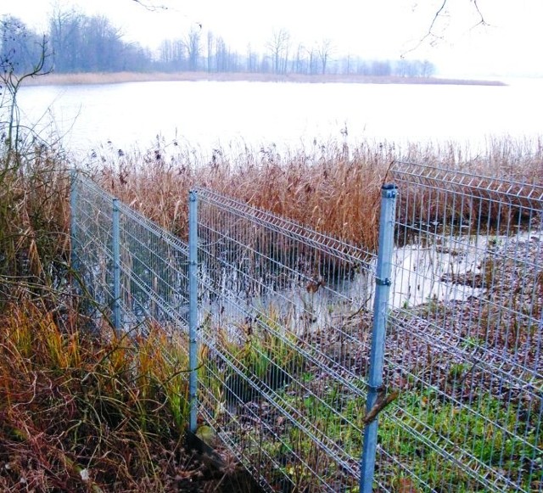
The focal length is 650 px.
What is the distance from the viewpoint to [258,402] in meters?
3.53

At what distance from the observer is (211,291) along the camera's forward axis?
3547mm

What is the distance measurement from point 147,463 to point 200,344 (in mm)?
703

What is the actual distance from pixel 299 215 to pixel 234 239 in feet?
16.2

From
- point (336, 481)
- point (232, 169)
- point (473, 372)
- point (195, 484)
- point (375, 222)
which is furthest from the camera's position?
point (232, 169)

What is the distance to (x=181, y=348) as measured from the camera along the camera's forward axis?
391 cm

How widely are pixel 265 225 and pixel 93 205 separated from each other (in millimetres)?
2888

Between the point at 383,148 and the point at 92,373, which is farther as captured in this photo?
the point at 383,148

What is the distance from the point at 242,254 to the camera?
332 centimetres

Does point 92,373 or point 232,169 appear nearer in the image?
point 92,373

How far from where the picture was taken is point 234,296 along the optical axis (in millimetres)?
3373

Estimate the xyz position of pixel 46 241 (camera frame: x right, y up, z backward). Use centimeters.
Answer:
(-201, 5, -582)

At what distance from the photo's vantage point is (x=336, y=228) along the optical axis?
8.05 meters

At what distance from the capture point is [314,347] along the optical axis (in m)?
2.84

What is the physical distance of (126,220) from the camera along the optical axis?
4629mm

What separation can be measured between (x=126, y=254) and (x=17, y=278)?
3.89 feet

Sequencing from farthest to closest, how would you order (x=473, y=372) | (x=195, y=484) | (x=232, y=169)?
(x=232, y=169)
(x=195, y=484)
(x=473, y=372)

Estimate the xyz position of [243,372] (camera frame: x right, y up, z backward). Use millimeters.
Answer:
(-152, -672, -3486)

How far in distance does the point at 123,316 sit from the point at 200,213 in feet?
4.39

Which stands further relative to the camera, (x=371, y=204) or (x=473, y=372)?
(x=371, y=204)

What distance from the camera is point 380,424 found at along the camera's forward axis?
145 inches

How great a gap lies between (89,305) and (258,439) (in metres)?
2.27

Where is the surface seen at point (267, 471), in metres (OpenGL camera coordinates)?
(-0.02, -1.09, -3.15)
